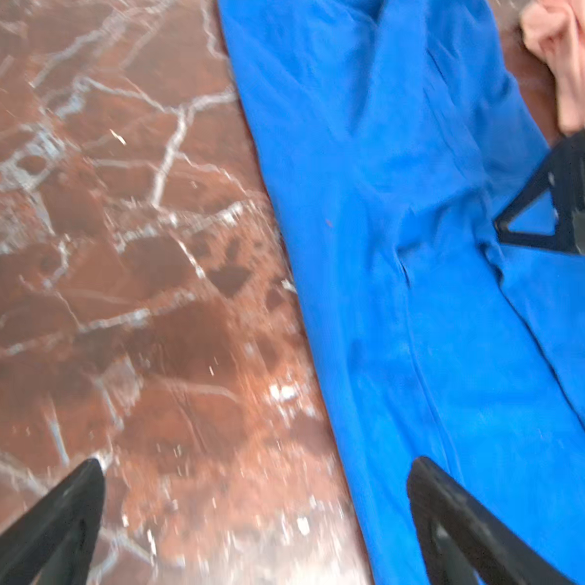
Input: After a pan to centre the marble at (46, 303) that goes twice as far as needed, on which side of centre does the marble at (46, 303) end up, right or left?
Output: Right
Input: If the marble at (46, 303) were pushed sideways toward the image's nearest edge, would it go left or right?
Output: Left
